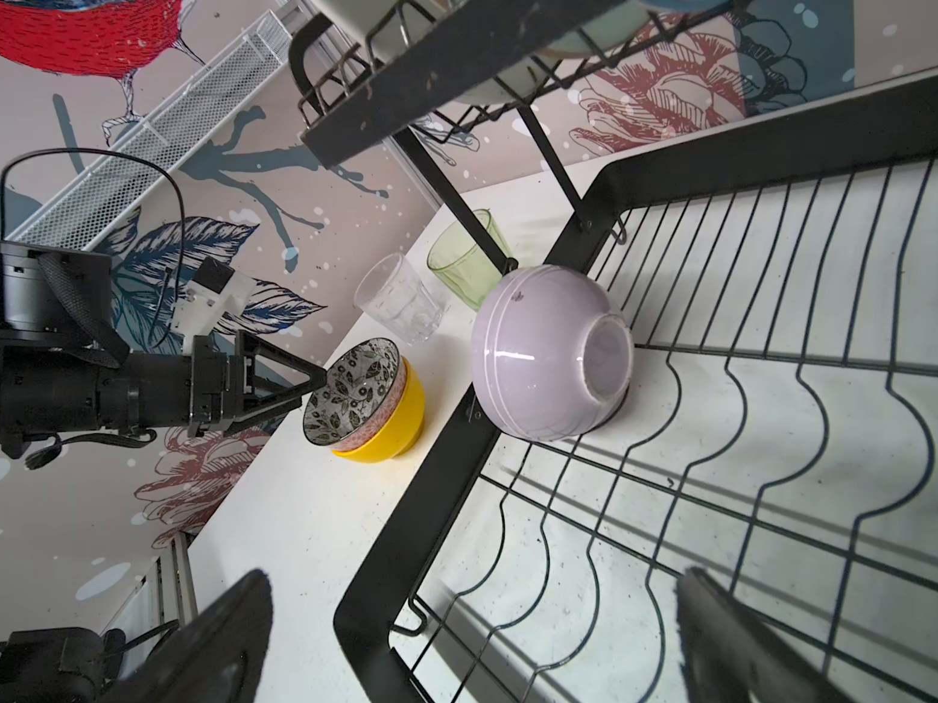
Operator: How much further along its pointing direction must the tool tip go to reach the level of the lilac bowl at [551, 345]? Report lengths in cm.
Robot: 14.5 cm
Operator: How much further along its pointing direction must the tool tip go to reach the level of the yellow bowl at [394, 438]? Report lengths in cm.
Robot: 25.0 cm
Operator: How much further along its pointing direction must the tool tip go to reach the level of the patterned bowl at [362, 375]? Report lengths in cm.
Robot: 33.2 cm
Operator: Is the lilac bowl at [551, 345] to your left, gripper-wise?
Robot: no
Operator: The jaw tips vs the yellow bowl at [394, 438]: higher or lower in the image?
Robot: lower
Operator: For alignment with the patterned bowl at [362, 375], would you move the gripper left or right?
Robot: left
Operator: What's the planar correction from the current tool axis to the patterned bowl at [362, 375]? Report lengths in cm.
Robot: left by 12.0 cm, down by 13.3 cm
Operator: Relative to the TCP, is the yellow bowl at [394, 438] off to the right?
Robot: no
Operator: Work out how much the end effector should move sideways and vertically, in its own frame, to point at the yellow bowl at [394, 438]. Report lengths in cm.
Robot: left by 7.2 cm, down by 15.1 cm
